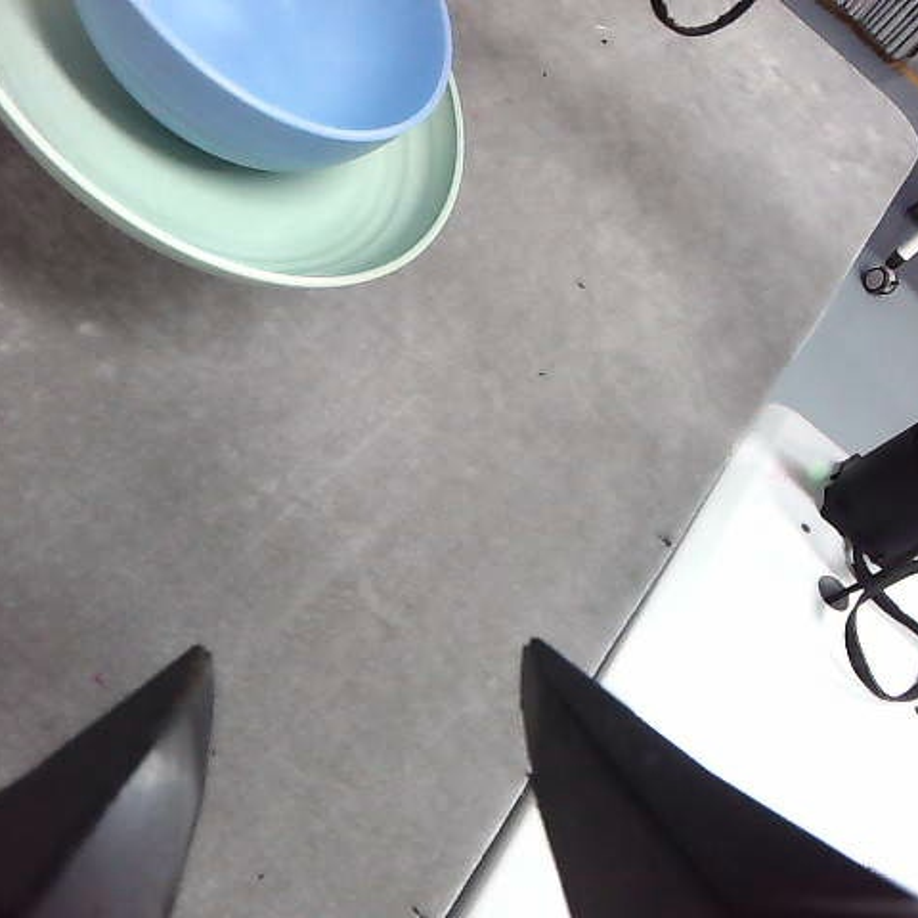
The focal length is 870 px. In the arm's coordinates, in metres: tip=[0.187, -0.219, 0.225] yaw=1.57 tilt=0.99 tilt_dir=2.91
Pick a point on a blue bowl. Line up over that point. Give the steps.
Blue bowl: at (222, 96)
Spot straight below the gripper: (172, 887)
Gap right in the image ≈ -0.028 m, ignoring height (the point only appears right of the landing spot because of the viewpoint)
Gap up in the image ≈ 0.223 m
Image right, in the arm's axes = (cos(yaw), sin(yaw)) = (cos(1.57), sin(1.57)) = (0.001, 1.000)
Image up, in the arm's axes = (-sin(yaw), cos(yaw)) = (-1.000, 0.001)
Move = gap right × image right + gap up × image up = -0.028 × (0.001, 1.000) + 0.223 × (-1.000, 0.001) = (-0.223, -0.028) m
Goal = tip + move = (0.187, -0.219) + (-0.223, -0.028) = (-0.036, -0.247) m
Length of the move = √((-0.223)² + (-0.028)²) = 0.225 m
Already lined up (within 0.02 m)? 0.225 ≥ 0.02, so no
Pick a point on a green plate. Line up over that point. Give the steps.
Green plate: at (345, 224)
Spot straight below the gripper: (172, 887)
Gap right in the image ≈ 0.035 m
Gap up in the image ≈ 0.256 m
Image right, in the arm's axes = (cos(yaw), sin(yaw)) = (cos(1.57), sin(1.57)) = (0.001, 1.000)
Image up, in the arm's axes = (-sin(yaw), cos(yaw)) = (-1.000, 0.001)
Move = gap right × image right + gap up × image up = 0.035 × (0.001, 1.000) + 0.256 × (-1.000, 0.001) = (-0.256, 0.035) m
Goal = tip + move = (0.187, -0.219) + (-0.256, 0.035) = (-0.069, -0.184) m
Length of the move = √((-0.256)² + 0.035²) = 0.258 m
Already lined up (within 0.02 m)? 0.258 ≥ 0.02, so no
